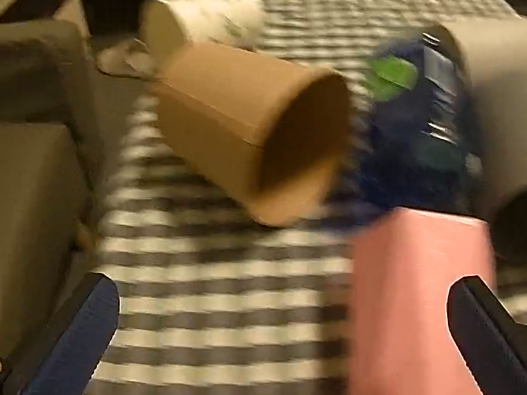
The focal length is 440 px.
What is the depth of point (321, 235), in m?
0.236
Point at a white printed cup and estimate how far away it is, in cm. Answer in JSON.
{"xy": [229, 15], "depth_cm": 32.0}
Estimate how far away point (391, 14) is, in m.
0.422
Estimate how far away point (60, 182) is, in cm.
63.2
